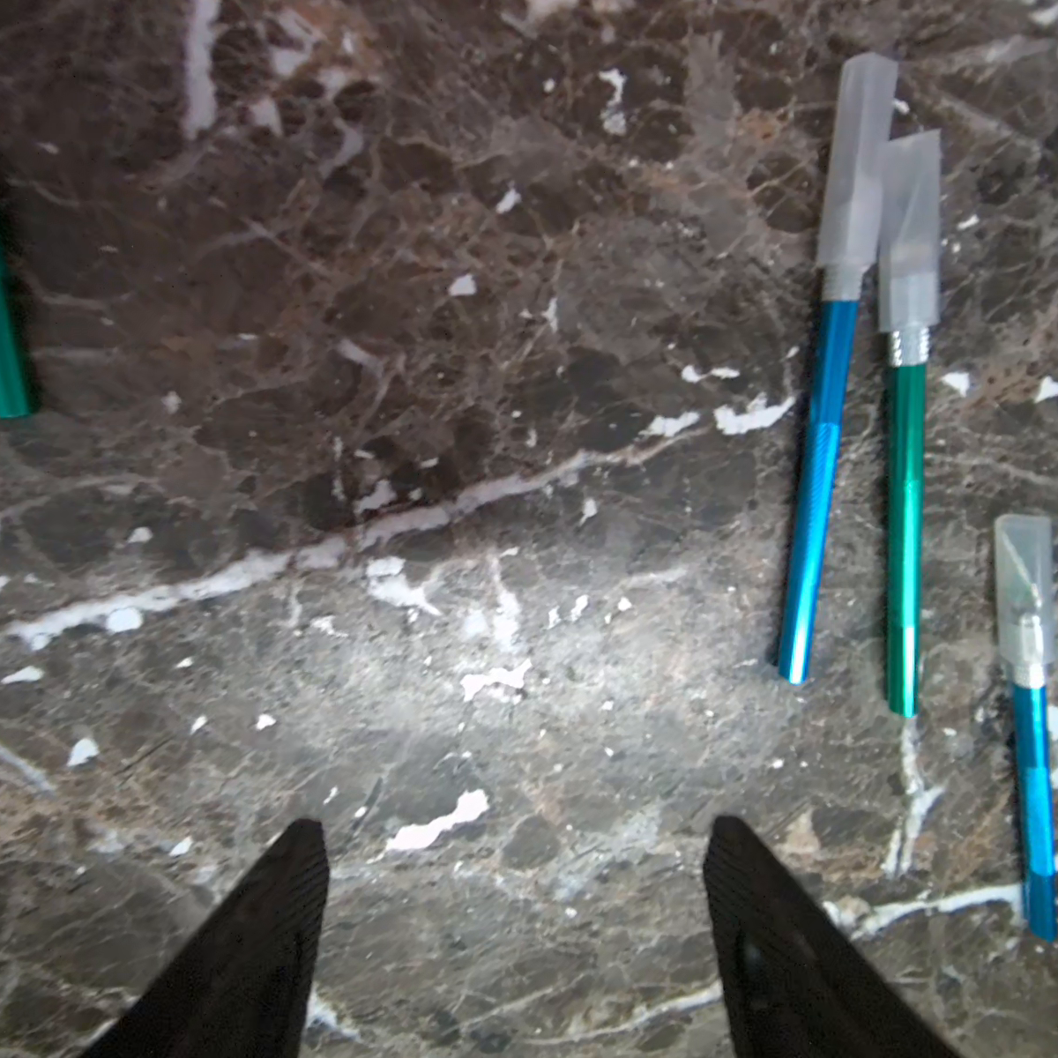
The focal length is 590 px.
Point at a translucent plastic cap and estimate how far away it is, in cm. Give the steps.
Position in the image: (1023, 531)
Edge pixels: (1021, 515), (1028, 686)
Span in the image = √((1028 − 1021)² + (686 − 515)²) = 171 px
Physical span ≈ 4.8 cm
Depth = focal length × physical span ÷ span in the image = 590 × 4.8 ÷ 171 = 16.6 cm
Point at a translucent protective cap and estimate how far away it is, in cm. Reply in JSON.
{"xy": [911, 160], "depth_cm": 13.5}
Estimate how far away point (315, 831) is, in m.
0.10
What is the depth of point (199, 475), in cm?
14.1
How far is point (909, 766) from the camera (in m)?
0.18
